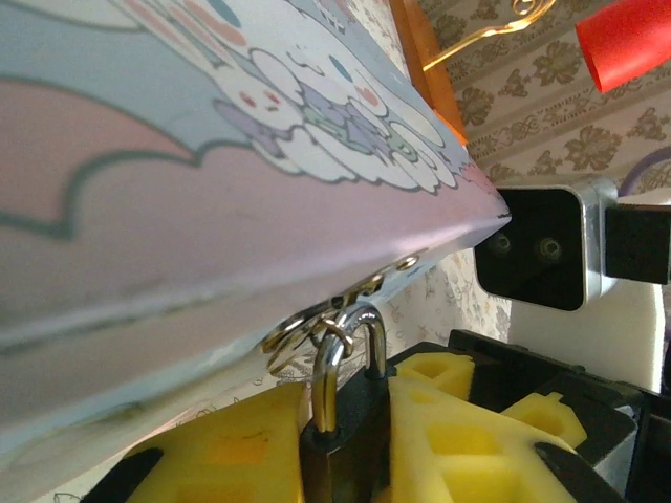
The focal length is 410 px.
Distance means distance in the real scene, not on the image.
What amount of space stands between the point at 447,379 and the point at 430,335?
0.188 metres

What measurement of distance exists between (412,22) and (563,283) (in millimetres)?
503

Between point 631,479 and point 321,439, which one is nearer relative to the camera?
point 321,439

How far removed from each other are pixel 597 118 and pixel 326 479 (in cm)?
68.5

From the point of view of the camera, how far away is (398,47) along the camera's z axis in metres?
0.505

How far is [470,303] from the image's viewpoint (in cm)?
41.8

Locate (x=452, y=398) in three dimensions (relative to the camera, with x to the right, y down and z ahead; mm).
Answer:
(22, 28, 79)

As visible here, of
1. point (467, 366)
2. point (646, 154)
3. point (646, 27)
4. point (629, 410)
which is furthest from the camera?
point (646, 154)

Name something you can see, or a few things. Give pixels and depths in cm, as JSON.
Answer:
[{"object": "padlock", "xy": [344, 444], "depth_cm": 6.6}]

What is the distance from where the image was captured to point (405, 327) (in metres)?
0.285

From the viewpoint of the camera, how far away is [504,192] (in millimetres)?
143

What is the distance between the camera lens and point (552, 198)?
12.9 cm

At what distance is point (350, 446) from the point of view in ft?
0.220

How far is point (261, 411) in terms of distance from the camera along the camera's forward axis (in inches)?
3.01

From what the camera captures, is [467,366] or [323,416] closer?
[323,416]

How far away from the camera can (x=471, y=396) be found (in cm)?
13.9

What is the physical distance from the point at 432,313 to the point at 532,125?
0.454 metres

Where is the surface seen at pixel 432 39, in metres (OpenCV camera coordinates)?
(0.136, -0.310, 0.590)
